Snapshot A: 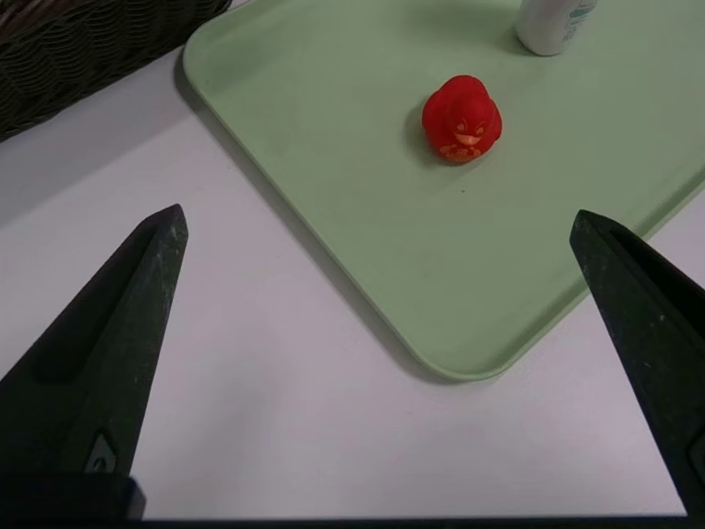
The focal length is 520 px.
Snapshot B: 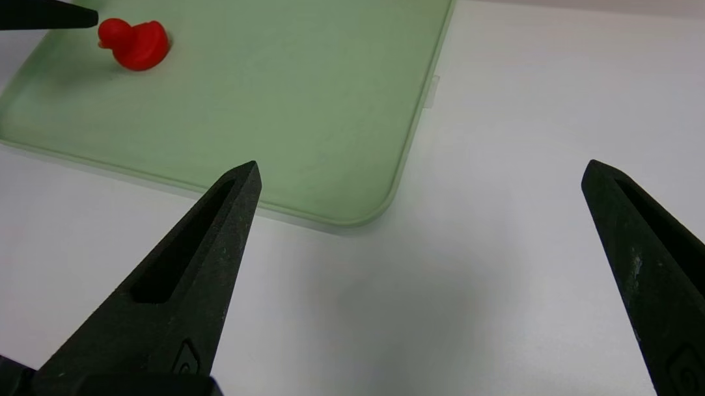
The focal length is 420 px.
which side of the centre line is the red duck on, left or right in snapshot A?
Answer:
right
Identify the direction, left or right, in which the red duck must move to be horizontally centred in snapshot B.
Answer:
right
